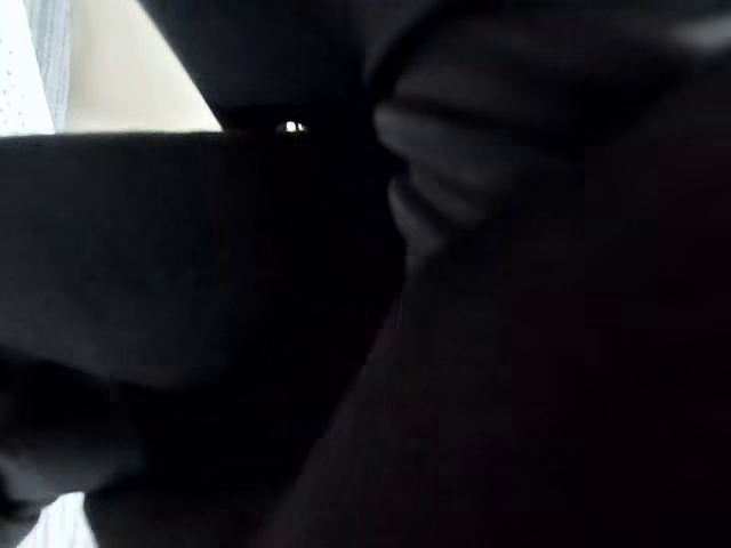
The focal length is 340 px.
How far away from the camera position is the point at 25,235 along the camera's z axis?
63 millimetres

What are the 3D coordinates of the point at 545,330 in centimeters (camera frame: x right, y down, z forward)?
(2.0, 0.5, 4.0)

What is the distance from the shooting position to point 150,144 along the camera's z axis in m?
0.067

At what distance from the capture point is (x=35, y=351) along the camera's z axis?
0.067 meters

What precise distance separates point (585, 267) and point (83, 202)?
0.276ft

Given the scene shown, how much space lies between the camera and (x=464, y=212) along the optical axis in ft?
0.179

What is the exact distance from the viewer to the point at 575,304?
0.056m

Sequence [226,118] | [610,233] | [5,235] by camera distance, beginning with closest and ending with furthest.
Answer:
1. [610,233]
2. [5,235]
3. [226,118]

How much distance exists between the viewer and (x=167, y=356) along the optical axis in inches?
2.77

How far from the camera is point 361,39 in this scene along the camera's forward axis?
67 millimetres

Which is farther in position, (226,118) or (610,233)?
(226,118)

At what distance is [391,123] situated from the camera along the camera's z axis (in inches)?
2.47

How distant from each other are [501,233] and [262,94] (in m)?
0.062

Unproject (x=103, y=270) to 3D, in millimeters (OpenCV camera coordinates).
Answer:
(-52, -3, 67)

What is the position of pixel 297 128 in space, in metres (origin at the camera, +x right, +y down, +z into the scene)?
(-0.018, -0.036, 0.079)

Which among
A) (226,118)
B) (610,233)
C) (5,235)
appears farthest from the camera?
(226,118)

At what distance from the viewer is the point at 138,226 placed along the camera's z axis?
6.8 centimetres

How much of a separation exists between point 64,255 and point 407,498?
74 mm

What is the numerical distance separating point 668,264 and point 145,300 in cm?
8.6

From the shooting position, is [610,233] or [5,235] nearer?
[610,233]

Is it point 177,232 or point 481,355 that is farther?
point 177,232

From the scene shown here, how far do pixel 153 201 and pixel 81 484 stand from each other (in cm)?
5.7
